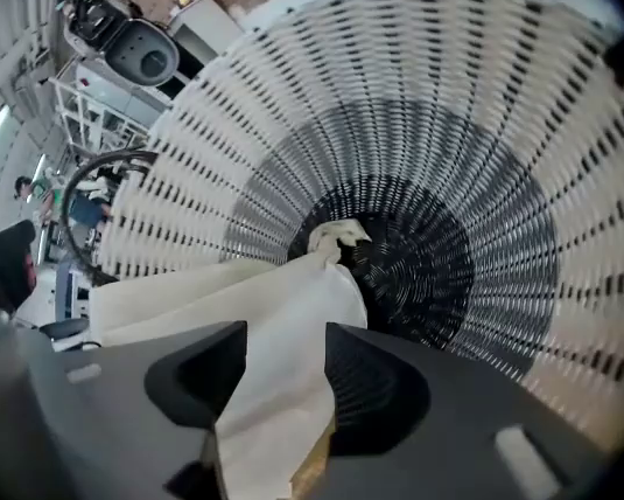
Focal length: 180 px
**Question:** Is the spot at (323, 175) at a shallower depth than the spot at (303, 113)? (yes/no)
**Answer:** No

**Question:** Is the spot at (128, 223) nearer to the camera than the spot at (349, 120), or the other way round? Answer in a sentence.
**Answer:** Comparing the spot at (349, 120) and the spot at (128, 223), the smaller distance from the camera belongs to the spot at (128, 223).

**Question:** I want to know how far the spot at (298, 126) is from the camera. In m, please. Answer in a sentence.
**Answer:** The z-distance from the camera to the spot at (298, 126) is 0.213m.

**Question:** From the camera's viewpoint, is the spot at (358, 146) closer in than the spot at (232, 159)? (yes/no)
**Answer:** No

